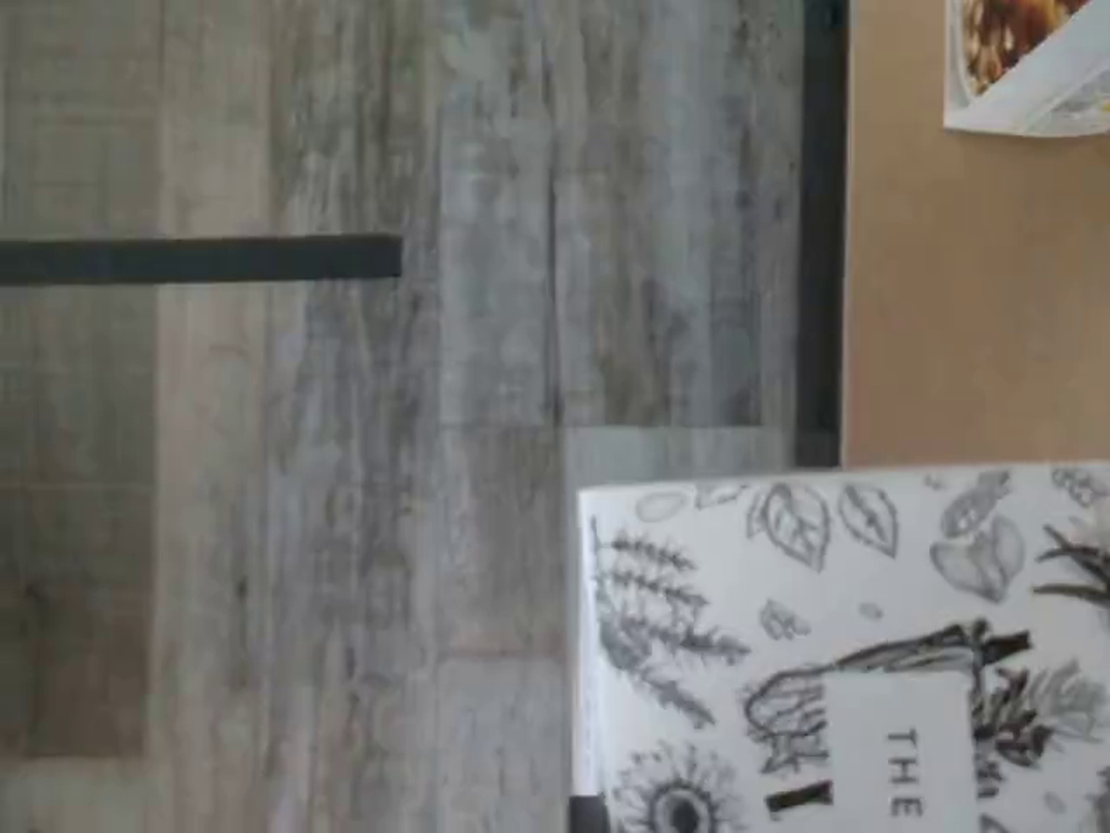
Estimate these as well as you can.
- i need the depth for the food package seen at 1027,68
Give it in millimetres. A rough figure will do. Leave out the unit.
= 305
